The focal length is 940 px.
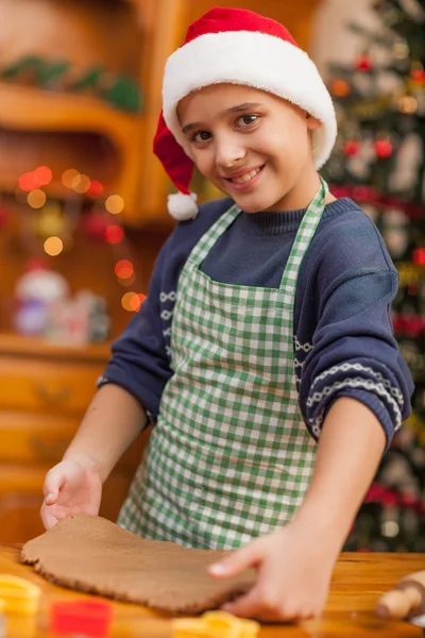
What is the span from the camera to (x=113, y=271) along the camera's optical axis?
3.15 m

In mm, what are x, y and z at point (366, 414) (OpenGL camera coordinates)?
(132, -81, -810)

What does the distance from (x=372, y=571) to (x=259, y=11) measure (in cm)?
234

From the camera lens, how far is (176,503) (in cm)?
116

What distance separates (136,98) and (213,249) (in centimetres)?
177

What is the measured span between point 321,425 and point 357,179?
1.59 metres

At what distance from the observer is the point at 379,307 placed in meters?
0.91

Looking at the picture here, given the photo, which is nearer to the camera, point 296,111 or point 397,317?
point 296,111

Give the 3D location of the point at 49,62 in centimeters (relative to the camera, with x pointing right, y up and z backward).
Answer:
(-49, 77, -285)

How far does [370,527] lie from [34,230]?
1424mm

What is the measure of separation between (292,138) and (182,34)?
1919 millimetres

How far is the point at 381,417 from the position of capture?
815 millimetres

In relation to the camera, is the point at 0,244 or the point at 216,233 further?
the point at 0,244

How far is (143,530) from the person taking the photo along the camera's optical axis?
1228 millimetres

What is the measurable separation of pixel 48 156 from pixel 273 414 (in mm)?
2166

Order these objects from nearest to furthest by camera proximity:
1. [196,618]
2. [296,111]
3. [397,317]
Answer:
[196,618] < [296,111] < [397,317]

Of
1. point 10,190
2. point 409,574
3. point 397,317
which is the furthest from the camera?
point 10,190

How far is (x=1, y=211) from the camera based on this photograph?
2957mm

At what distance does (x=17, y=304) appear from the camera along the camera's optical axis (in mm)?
2906

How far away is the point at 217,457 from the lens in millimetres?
1123

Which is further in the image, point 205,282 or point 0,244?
point 0,244

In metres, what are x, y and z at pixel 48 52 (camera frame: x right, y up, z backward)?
(-0.53, 0.85, -3.03)

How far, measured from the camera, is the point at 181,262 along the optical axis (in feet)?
4.20
